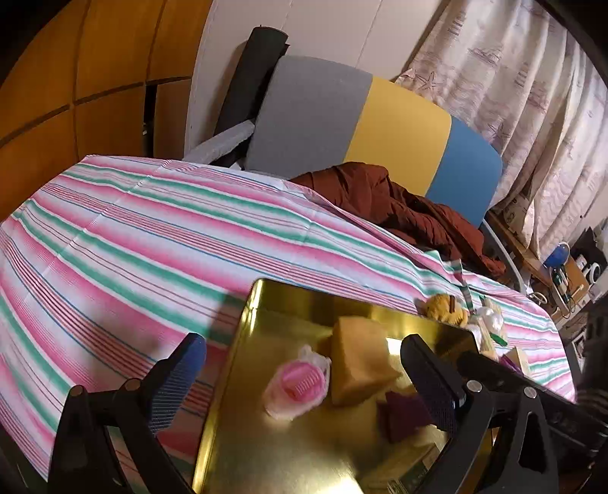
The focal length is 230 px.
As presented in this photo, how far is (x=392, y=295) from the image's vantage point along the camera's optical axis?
31.1 cm

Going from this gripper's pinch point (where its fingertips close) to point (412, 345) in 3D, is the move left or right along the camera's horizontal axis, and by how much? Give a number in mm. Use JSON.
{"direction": "right", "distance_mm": 51}

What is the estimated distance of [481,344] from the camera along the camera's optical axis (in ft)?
0.89

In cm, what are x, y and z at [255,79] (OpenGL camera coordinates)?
(-19.6, 78.2, -73.7)

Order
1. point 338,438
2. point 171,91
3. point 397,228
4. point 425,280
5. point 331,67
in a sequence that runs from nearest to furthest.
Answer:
1. point 338,438
2. point 425,280
3. point 397,228
4. point 331,67
5. point 171,91

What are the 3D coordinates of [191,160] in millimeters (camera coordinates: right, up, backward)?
(-271, 258, -483)

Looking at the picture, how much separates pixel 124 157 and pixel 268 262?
471 millimetres

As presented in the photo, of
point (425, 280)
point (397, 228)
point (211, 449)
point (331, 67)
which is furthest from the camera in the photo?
point (331, 67)

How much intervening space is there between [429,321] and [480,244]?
0.52 meters

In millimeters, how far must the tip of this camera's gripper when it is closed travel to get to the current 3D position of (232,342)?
64

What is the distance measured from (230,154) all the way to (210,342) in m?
0.91

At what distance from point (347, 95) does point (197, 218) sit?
0.76 meters

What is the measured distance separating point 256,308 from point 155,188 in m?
0.30

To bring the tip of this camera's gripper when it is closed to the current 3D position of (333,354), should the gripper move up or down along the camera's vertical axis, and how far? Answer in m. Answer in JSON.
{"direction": "down", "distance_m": 0.046}

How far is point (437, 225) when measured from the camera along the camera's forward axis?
0.53 m

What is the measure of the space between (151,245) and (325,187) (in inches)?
14.78

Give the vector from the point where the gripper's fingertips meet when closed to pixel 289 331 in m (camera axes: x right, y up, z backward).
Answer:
(-0.013, -0.034, -0.107)

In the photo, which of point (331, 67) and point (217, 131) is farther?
point (217, 131)

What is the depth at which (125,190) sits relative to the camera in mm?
323

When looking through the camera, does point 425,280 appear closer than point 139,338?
No

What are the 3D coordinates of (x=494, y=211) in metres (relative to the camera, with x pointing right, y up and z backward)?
(1.178, 0.332, -1.043)

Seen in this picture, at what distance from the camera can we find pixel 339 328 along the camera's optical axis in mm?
206

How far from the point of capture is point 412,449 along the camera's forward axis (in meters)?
0.17

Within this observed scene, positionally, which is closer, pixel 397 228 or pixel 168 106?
pixel 397 228

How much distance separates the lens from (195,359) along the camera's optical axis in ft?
0.32

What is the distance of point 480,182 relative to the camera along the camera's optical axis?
793 mm

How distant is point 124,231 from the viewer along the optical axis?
0.865ft
